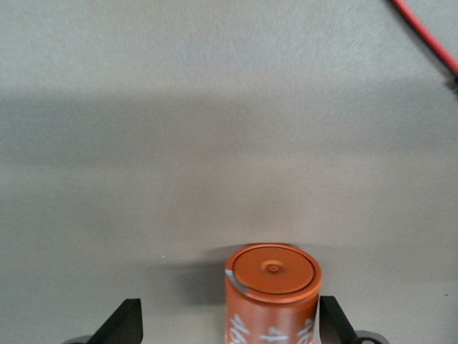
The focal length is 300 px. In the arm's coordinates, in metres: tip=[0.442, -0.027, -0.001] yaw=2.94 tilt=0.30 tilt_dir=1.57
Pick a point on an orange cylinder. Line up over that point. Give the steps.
Orange cylinder: pixel (271, 315)
Spot straight below the gripper: (232, 304)
Error right in the picture: about 0.017 m
Error up in the picture: about 0.020 m (as if seen from straight overhead; perspective puts the point's pixel below the landing spot)
Picture right, in the arm's axes = (cos(yaw), sin(yaw)) = (cos(2.94), sin(2.94)) = (-0.980, 0.200)
Picture up, in the arm's axes = (-sin(yaw), cos(yaw)) = (-0.200, -0.980)
Move = error right * picture right + error up * picture up = 0.017 * (-0.980, 0.200) + 0.020 * (-0.200, -0.980) = (-0.021, -0.016) m
Target = tip + move = (0.442, -0.027) + (-0.021, -0.016) = (0.421, -0.043) m
Length of the move = sqrt((-0.021)^2 + (-0.016)^2) = 0.026 m
Lined up before moving (within 0.02 m)? 0.026 >= 0.02, so no
